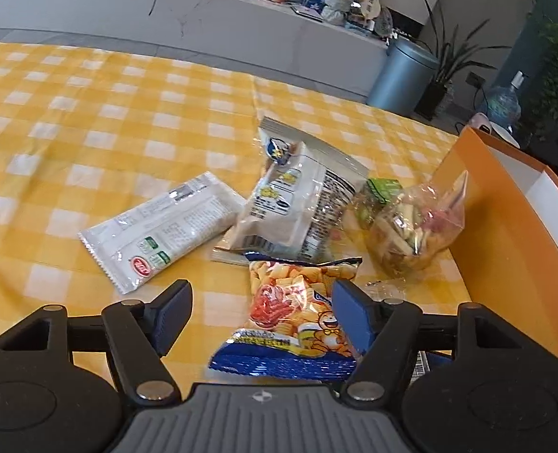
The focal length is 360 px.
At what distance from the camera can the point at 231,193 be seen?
0.312m

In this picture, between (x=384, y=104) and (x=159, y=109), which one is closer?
(x=159, y=109)

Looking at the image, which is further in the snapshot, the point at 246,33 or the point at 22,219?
the point at 246,33

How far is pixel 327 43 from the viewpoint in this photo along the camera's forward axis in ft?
4.965

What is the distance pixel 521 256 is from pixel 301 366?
0.235m

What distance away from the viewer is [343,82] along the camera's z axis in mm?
1673

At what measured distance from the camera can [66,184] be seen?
0.256 m

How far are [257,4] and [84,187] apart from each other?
1.420 metres

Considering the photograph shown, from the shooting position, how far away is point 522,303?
0.268 meters

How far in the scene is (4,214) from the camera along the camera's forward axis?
213mm

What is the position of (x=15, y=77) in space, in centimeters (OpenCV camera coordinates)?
(-31.9, -17.7, 32.3)

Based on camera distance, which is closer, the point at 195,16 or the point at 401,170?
the point at 401,170

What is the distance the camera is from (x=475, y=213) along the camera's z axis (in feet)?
1.136

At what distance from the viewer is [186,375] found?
197 millimetres

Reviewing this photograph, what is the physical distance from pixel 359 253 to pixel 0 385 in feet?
0.987

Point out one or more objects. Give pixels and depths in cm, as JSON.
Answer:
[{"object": "white-grey bag", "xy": [297, 207], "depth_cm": 24.6}, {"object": "white wrapped pack", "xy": [163, 231], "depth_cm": 25.2}, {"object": "orange crisp bag", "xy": [297, 312], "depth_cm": 20.6}, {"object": "yellow checked tablecloth", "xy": [20, 149], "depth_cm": 25.9}]

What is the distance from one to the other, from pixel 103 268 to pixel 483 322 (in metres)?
0.219

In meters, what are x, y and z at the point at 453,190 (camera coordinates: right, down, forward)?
(0.160, -0.031, 0.304)
